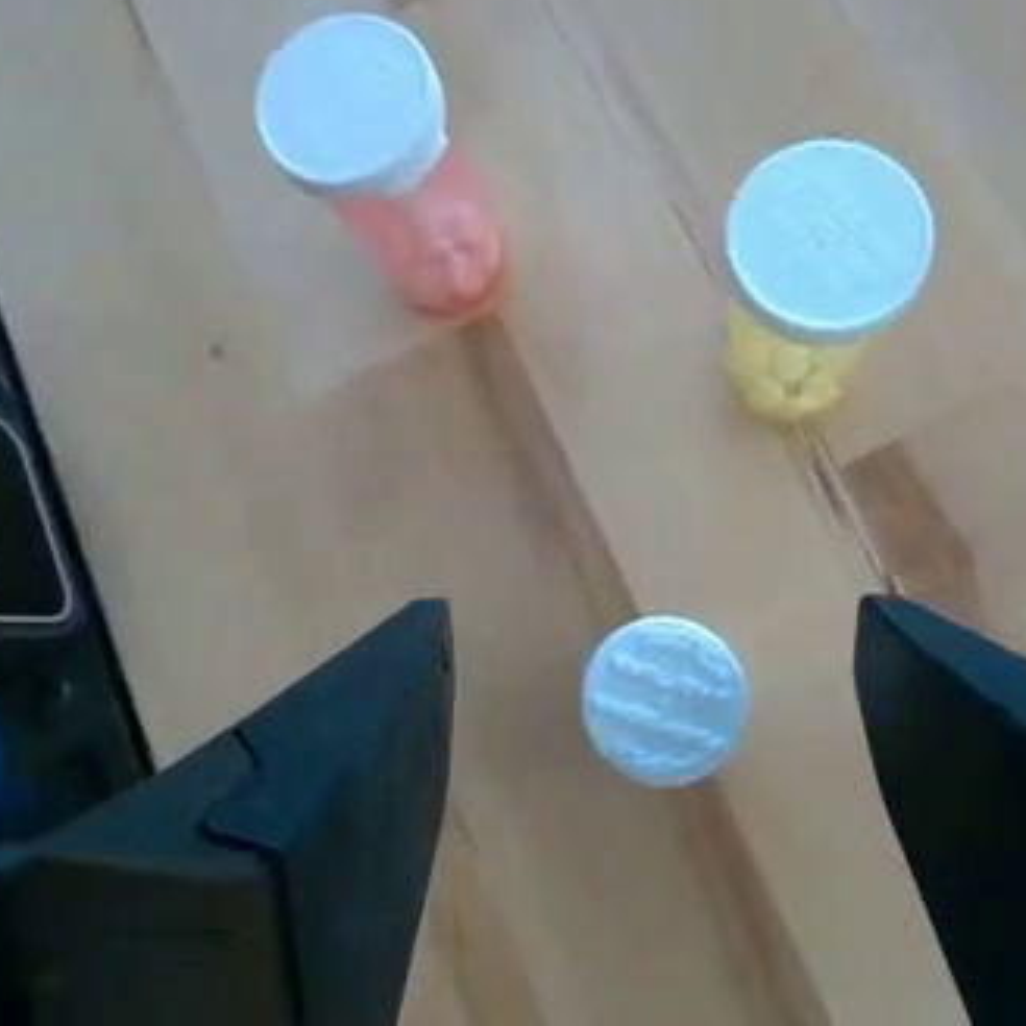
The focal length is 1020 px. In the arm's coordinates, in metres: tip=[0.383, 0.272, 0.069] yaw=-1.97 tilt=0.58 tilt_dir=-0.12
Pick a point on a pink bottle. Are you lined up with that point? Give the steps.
Pink bottle: at (348, 92)
Where the gripper would land: (706, 650)
Offset right in the picture ≈ -0.044 m
Offset up in the picture ≈ 0.076 m
Picture right, in the arm's axes = (cos(yaw), sin(yaw)) = (cos(-1.97), sin(-1.97)) = (-0.389, -0.921)
Picture up, in the arm's axes = (-sin(yaw), cos(yaw)) = (0.921, -0.389)
Move = offset right · picture right + offset up · picture up = -0.044 · (-0.389, -0.921) + 0.076 · (0.921, -0.389) = (0.087, 0.011) m
Goal = tip + move = (0.383, 0.272) + (0.087, 0.011) = (0.470, 0.283) m
Distance to move = √(0.087² + 0.011²) = 0.088 m
Lined up (within 0.02 m)? 0.088 ≥ 0.02, so no
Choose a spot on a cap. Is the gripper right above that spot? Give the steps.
Cap: at (827, 211)
Where the gripper would land: (706, 650)
Offset right in the picture ≈ 0.020 m
Offset up in the picture ≈ 0.054 m
Picture right, in the arm's axes = (cos(yaw), sin(yaw)) = (cos(-1.97), sin(-1.97)) = (-0.389, -0.921)
Picture up, in the arm's axes = (-sin(yaw), cos(yaw)) = (0.921, -0.389)
Move = offset right · picture right + offset up · picture up = 0.020 · (-0.389, -0.921) + 0.054 · (0.921, -0.389) = (0.042, -0.039) m
Goal = tip + move = (0.383, 0.272) + (0.042, -0.039) = (0.425, 0.233) m
Distance to move = √(0.042² + (-0.039)²) = 0.057 m
Lined up (within 0.02 m)? 0.057 ≥ 0.02, so no
